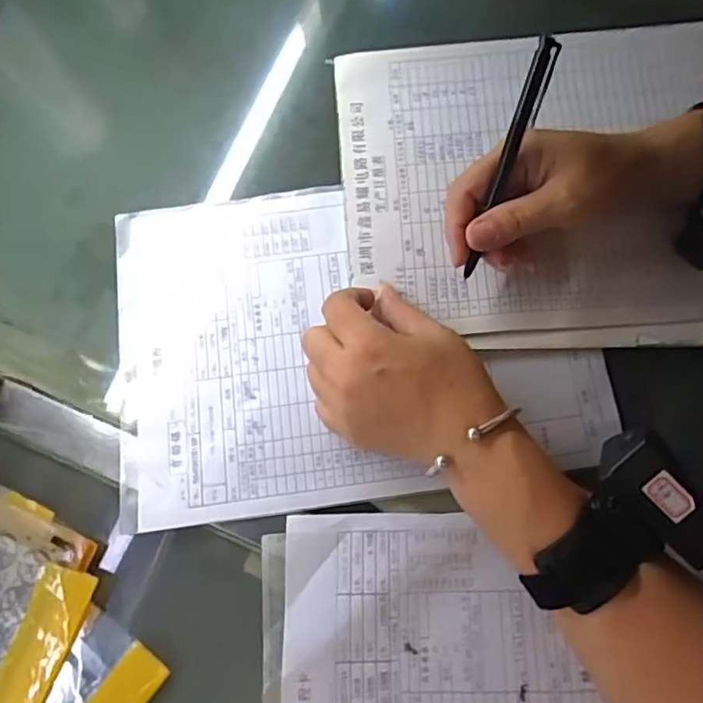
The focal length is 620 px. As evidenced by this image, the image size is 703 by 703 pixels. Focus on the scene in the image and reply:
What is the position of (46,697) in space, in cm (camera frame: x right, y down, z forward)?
(-17.0, 19.3, 35.0)

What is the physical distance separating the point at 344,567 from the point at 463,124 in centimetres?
31.2

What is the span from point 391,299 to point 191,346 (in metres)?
0.14

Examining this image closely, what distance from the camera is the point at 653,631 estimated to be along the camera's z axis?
10.67 inches

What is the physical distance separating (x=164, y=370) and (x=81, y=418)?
6.0cm

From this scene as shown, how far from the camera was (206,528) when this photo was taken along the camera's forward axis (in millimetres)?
375

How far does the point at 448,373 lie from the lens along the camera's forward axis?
322mm

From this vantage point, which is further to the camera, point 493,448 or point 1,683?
point 1,683

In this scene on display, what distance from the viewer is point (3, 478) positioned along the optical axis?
39.6cm

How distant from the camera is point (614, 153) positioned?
352 mm

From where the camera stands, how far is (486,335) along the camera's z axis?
0.39m

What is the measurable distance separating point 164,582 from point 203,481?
0.06 metres

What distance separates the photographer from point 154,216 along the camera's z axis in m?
0.44

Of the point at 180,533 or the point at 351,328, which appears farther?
the point at 180,533

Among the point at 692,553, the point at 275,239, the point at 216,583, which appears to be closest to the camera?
the point at 692,553

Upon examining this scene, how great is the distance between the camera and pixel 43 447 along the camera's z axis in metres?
0.40

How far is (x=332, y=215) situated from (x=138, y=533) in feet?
0.78

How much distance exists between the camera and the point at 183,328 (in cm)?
41.7

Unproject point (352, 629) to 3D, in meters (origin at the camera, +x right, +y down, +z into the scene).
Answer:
(0.001, 0.159, 0.348)

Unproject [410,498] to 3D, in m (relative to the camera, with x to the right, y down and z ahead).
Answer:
(0.036, 0.089, 0.372)

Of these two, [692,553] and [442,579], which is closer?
[692,553]

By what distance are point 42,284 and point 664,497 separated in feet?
1.37

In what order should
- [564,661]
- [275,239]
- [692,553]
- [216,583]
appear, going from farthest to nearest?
[275,239] → [216,583] → [564,661] → [692,553]
